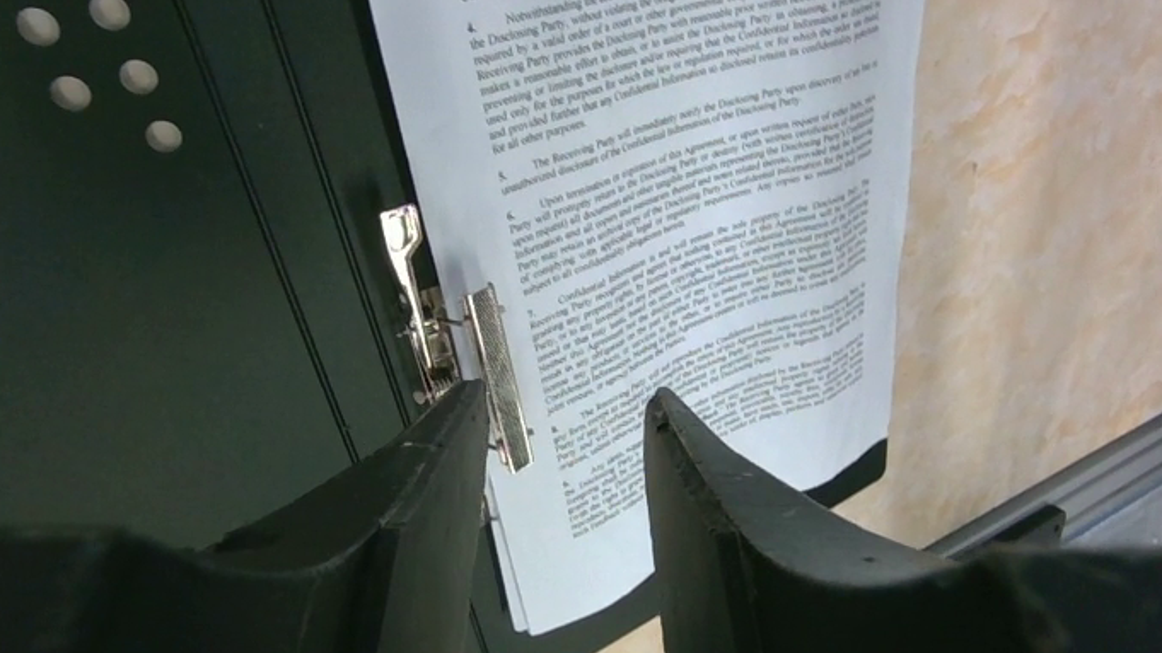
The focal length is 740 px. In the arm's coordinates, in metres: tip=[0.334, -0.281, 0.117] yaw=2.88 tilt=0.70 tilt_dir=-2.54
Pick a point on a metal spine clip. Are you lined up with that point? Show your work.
Metal spine clip: at (429, 326)
Where the gripper would land if lowered straight down: (417, 282)
Offset right in the picture ≈ 0.003 m
Offset up in the picture ≈ -0.016 m
Picture right, in the arm's axes = (cos(yaw), sin(yaw)) = (cos(2.88), sin(2.88)) = (-0.966, 0.259)
Picture up, in the arm's axes = (-sin(yaw), cos(yaw)) = (-0.259, -0.966)
Move = offset right × picture right + offset up × picture up = 0.003 × (-0.966, 0.259) + (-0.016) × (-0.259, -0.966) = (0.001, 0.016) m
New position = tip + move = (0.334, -0.281) + (0.001, 0.016) = (0.335, -0.265) m
Length of the move = √(0.001² + 0.016²) = 0.016 m
Lined up (within 0.02 m)? 0.016 < 0.02, so yes
